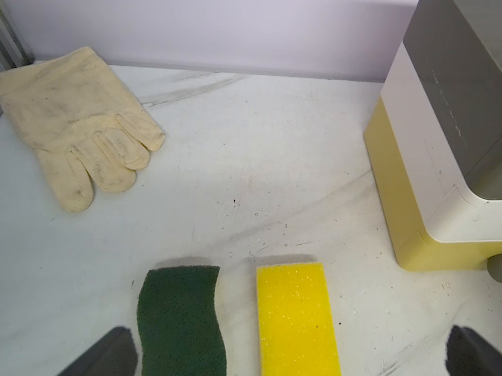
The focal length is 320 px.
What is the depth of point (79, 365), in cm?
7.6
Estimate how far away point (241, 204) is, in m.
0.382
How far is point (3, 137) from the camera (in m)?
0.394
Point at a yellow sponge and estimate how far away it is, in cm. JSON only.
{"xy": [300, 365], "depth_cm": 27.7}
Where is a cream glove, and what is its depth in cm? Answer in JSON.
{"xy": [87, 128], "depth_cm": 40.3}
